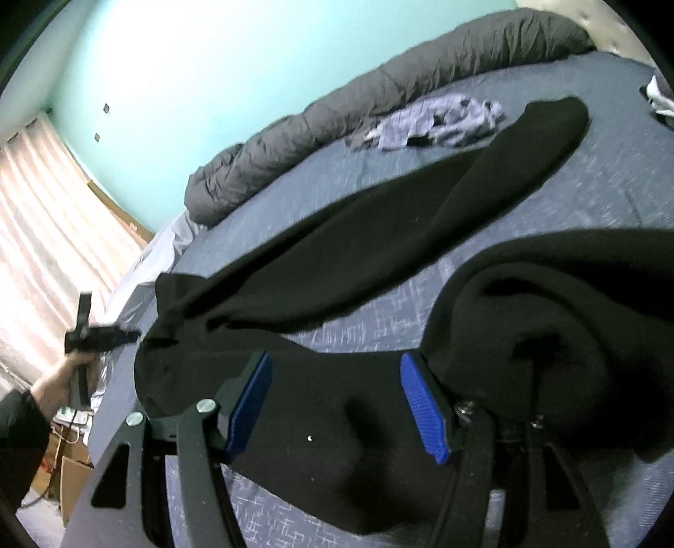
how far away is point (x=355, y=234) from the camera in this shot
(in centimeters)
Somewhere near 24.4 cm.
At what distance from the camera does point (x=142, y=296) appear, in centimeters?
It's about 88.5 cm away.
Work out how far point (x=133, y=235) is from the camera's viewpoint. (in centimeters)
The camera is 147.4 cm from point (x=133, y=235).
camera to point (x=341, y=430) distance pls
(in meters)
Its depth is about 0.135 m.
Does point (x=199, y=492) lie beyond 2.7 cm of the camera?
Yes
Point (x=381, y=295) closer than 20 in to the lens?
Yes
